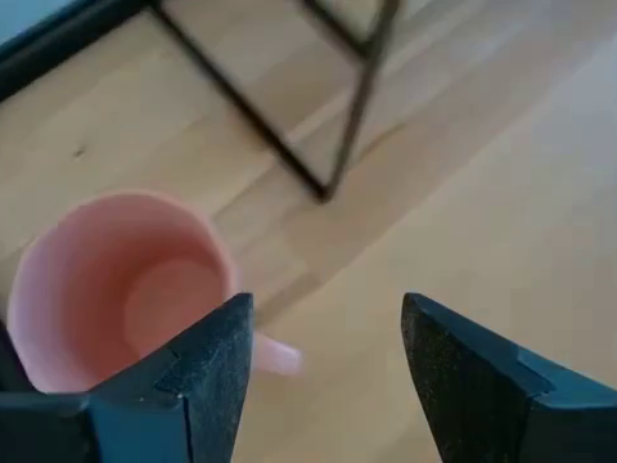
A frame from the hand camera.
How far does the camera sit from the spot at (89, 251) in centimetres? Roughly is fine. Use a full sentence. The range from the camera to the spot at (89, 251) is 19 cm.
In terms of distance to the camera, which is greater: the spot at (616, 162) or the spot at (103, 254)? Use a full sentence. In terms of distance to the camera, between the spot at (616, 162) and the spot at (103, 254) the larger belongs to the spot at (616, 162).
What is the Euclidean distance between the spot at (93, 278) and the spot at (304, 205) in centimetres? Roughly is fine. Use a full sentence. The spot at (93, 278) and the spot at (304, 205) are 13 cm apart.
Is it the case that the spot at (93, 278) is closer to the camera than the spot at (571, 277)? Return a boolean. True
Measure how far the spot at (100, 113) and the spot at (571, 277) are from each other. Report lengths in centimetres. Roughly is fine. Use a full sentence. The Euclidean distance from the spot at (100, 113) to the spot at (571, 277) measures 33 cm.
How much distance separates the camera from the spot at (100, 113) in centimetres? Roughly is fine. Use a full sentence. Looking through the camera, the spot at (100, 113) is about 28 cm away.
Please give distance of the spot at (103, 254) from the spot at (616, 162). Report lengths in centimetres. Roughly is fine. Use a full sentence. The actual distance between the spot at (103, 254) and the spot at (616, 162) is close to 34 cm.
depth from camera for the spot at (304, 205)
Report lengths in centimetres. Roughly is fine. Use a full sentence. The picture puts the spot at (304, 205) at a depth of 27 cm.
